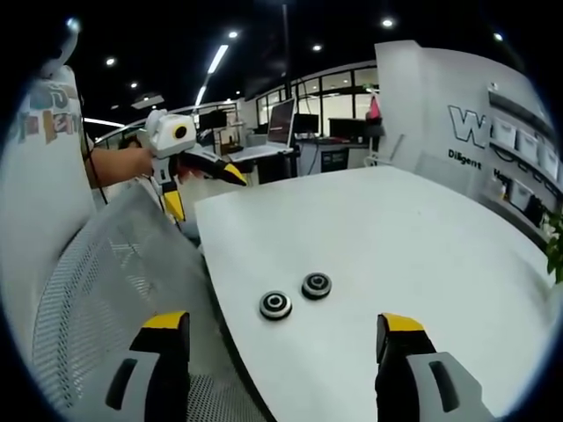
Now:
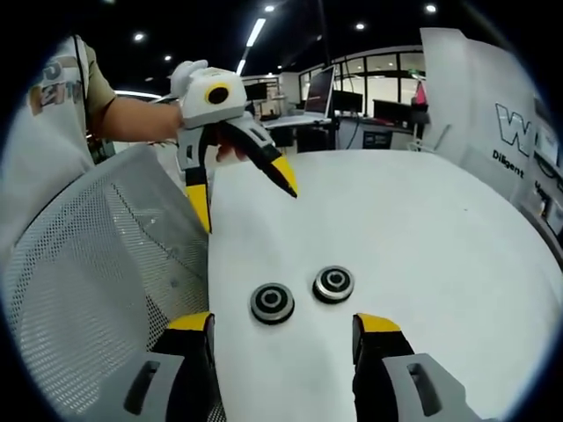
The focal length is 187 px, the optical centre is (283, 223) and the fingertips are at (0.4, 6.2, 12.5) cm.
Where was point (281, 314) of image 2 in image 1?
[284, 311]
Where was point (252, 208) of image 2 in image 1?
[236, 233]
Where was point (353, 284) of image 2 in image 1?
[330, 283]
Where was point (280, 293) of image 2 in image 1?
[280, 297]
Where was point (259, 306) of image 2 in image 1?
[266, 307]
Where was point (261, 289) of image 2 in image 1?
[266, 296]
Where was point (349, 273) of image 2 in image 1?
[327, 276]
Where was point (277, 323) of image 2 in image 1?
[281, 319]
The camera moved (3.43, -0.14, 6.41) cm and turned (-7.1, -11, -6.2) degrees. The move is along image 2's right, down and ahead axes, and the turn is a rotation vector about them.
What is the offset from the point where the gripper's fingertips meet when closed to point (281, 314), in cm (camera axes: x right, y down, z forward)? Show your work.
Match in image 1: (284, 311)
Lens distortion: small
Corrected for the turn = (284, 311) rotated by (7.1, 11, 6.2) degrees = (311, 287)
Disparity in x = 311 - 281 = 30 px
Pixels from centre = 311 - 283 = 28 px
Depth = (focal length * move right - pixels from centre * move ahead) / disparity = (187 * 3.43 - 28 * 6.41) / 30 = (641.41 - 179.48) / 30 = 461.93 / 30 = 15.4 cm
Right of the camera ~ -0.2 cm
Down from the camera ~ 8.2 cm
From the fingertips = (right, down, depth) - fingertips = (-0.2, 8.2, 15.4) - (0.4, 6.2, 12.5) = (-0.6, 2.0, 2.9) cm
Is that point where the fingertips would close? no
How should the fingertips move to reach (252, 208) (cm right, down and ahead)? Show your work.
Match in image 1: (236, 233)
Lens distortion: small
Corrected for the turn = (236, 233) rotated by (7.1, 11, 6.2) degrees = (273, 207)
Disparity in x = 273 - 252 = 21 px
Pixels from centre = 273 - 283 = -10 px
Depth = (focal length * move right - pixels from centre * move ahead) / disparity = (187 * 3.43 - (-10) * 6.41) / 21 = (641.41 - (-64.1)) / 21 = 705.51 / 21 = 33.6 cm
Right of the camera ~ -5.8 cm
Down from the camera ~ -2.7 cm
From the fingertips = (right, down, depth) - fingertips = (-5.8, -2.7, 33.6) - (0.4, 6.2, 12.5) = (-6.2, -8.9, 21.1) cm
Is that point where the fingertips would close? no
